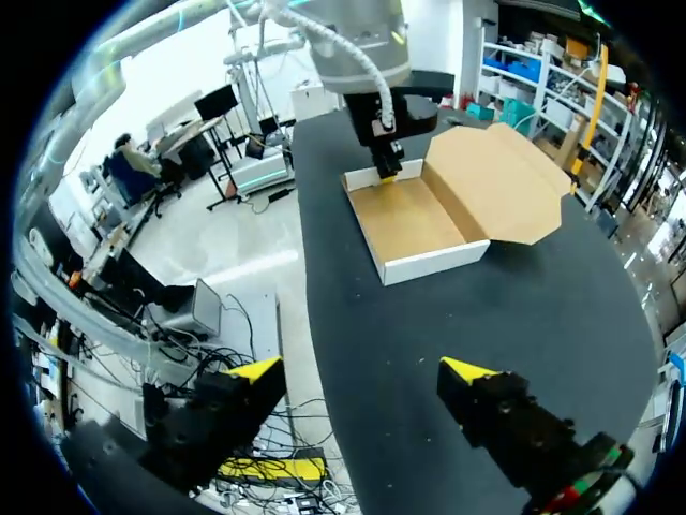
the box at pixel [412, 219] depth ... 0.322 meters.
the surface at [252, 185] range from camera ... 1.547 meters.
real distance the surface at [297, 230] to the box at pixel [412, 219] ... 1.202 meters.
measured depth of the surface at [211, 234] ... 1.493 meters.
the surface at [252, 185] distance from the surface at [211, 234] ... 0.512 meters.
nearest to cam (the surface at [517, 305]|the surface at [297, 230]) ... The surface at [517, 305].
closer one (the surface at [477, 347], the surface at [377, 207]) ... The surface at [477, 347].
distance from camera to the surface at [261, 250] ... 1.333 meters.
